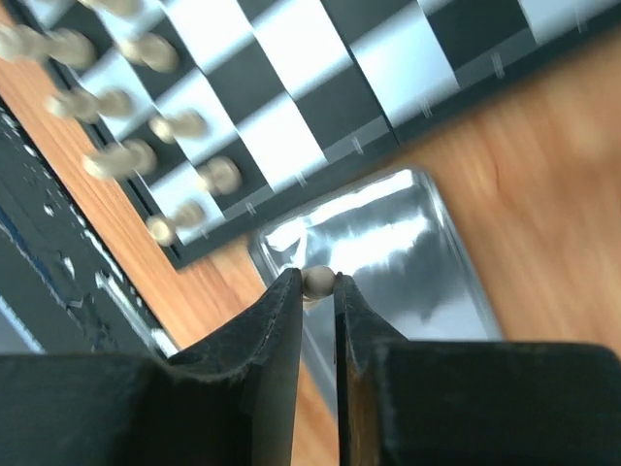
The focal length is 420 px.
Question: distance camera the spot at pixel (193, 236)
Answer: 0.255 m

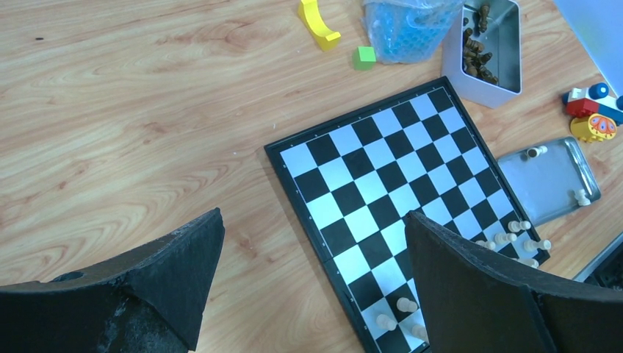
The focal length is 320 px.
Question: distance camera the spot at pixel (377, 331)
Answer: 0.373 m

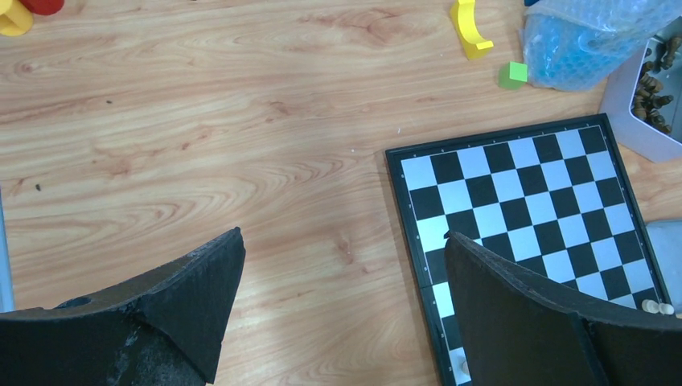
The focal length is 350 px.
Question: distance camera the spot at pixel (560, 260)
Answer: 0.411 m

